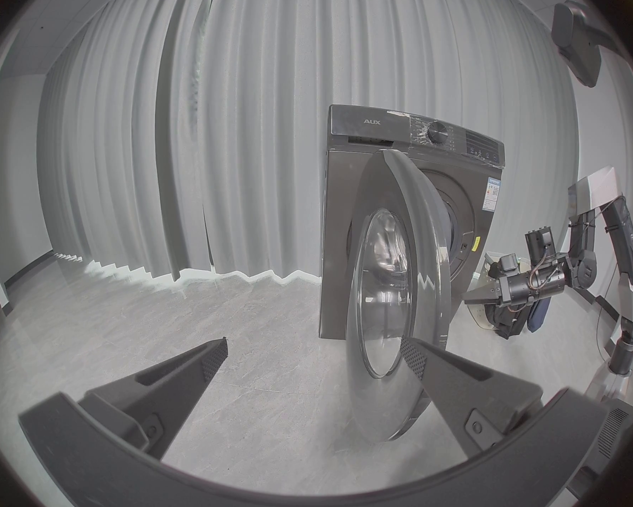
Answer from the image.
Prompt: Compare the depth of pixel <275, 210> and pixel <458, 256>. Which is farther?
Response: Pixel <275, 210>.

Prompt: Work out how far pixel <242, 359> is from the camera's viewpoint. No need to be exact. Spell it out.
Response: Sixty-four centimetres.

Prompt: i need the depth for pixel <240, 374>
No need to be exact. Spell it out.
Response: Fifty-eight centimetres.

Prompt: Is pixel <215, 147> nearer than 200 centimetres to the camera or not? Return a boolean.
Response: True

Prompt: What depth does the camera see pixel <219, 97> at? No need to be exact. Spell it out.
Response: Seventy-six centimetres.

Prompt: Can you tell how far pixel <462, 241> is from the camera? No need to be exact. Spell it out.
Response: Fifty-four centimetres.

